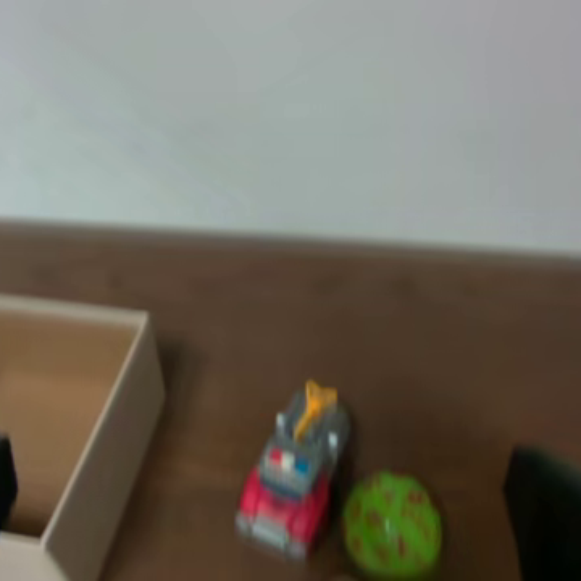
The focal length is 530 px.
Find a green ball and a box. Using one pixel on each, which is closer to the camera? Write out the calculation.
Green ball: pixel (394, 523), depth ~ 32.3 cm
Box: pixel (31, 368), depth ~ 49.4 cm
Depths: 32.3 < 49.4
Closer: green ball
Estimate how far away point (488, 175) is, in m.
0.574
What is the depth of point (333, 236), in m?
0.656
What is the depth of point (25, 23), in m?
0.532
